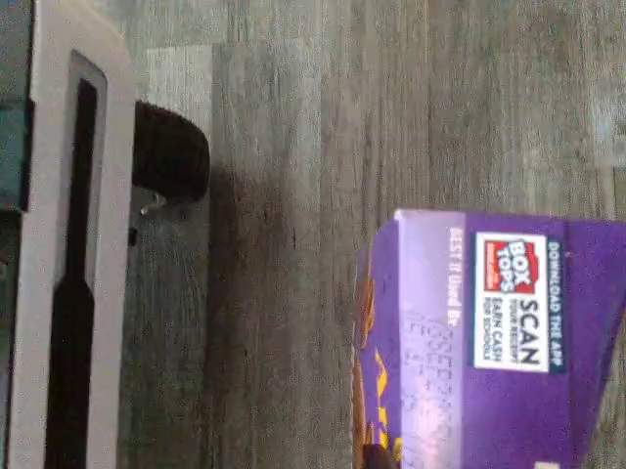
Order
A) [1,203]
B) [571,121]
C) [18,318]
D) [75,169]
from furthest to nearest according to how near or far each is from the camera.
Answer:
[571,121]
[75,169]
[18,318]
[1,203]

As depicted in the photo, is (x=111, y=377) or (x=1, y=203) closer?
(x=1, y=203)

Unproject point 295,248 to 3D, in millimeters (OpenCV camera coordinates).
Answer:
(-24, 3, 561)

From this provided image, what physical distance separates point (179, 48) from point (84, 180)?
0.363 meters

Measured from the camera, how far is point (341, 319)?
1.785 ft

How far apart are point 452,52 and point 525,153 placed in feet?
0.389

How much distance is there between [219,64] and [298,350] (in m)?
0.296

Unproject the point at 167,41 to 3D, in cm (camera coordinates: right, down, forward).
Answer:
(-15.9, -21.0, 61.2)

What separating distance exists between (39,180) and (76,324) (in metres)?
0.072

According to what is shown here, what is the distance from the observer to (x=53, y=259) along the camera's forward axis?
0.263 metres

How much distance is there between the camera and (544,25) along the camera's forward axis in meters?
0.544

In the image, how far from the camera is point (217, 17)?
23.83 inches

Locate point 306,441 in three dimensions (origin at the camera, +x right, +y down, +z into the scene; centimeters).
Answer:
(-1.3, 17.8, 53.6)

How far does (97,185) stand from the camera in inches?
11.82

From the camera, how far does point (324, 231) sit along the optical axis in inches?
21.95

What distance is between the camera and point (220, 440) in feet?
1.809

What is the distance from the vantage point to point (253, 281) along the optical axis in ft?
1.851

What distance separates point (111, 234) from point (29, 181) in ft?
0.299

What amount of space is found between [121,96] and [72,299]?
0.380 feet

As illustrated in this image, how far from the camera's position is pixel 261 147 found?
57.9 centimetres

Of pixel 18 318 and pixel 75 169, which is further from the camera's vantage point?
pixel 75 169

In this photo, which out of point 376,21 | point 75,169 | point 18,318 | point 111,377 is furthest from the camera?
point 376,21

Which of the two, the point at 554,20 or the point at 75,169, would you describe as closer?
the point at 75,169
